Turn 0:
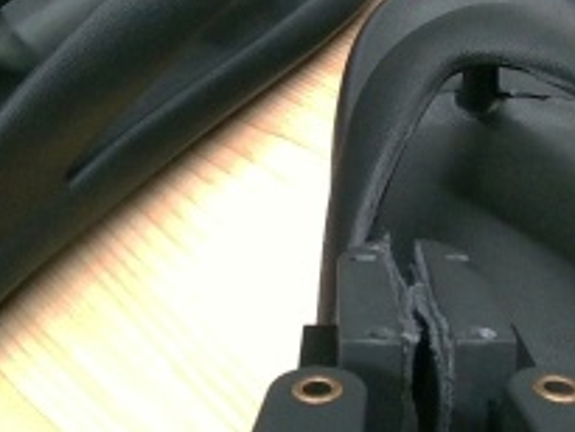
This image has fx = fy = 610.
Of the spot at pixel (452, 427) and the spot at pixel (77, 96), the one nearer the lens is the spot at pixel (452, 427).
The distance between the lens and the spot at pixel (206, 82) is 0.203 metres.
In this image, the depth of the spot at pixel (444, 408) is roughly 0.076 metres.
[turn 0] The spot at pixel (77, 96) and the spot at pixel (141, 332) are 0.070 metres apart.
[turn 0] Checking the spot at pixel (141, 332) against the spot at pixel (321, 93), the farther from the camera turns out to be the spot at pixel (321, 93).
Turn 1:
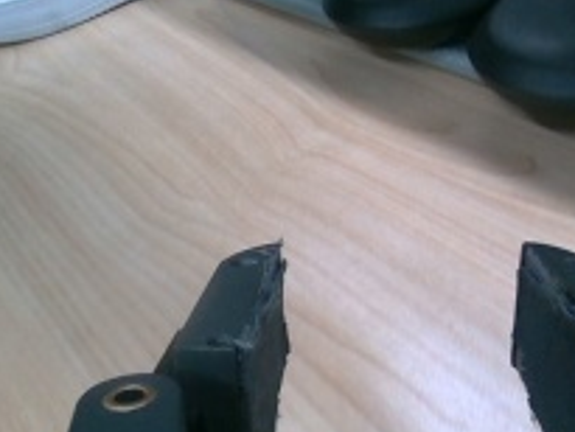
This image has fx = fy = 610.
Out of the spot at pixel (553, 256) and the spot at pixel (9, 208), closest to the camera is the spot at pixel (553, 256).
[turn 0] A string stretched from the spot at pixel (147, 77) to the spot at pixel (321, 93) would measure 0.061 metres.
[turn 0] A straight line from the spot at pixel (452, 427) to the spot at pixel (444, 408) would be 0.003 metres long.
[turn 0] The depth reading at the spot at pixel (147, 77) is 0.190 metres.
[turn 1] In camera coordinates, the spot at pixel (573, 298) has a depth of 0.079 metres.
